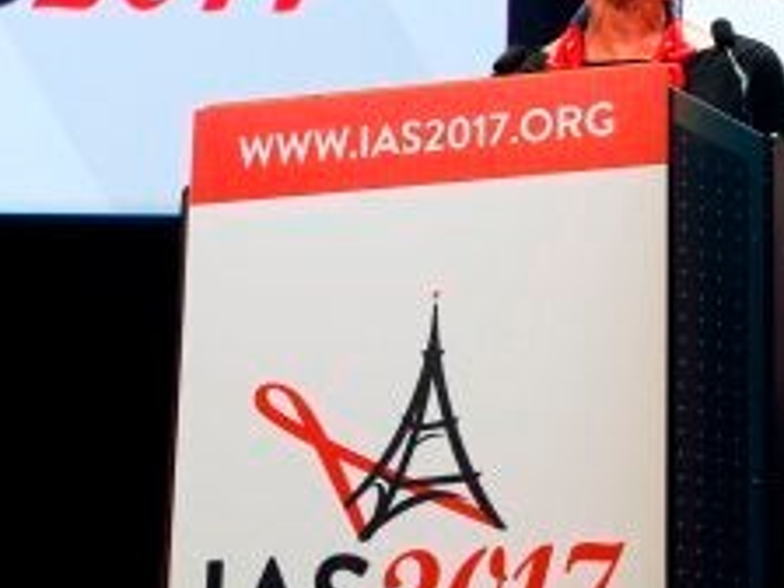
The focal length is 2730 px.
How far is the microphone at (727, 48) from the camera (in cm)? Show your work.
Opposite edges: (717, 18), (750, 87)
Actual size across the view ~ 8.4 cm
Apparent size = sqrt((750 - 717)**2 + (87 - 18)**2) = 76 px
Distance from the camera = focal length * actual size / apparent size = 2730 * 8.4 / 76 = 301.7 cm
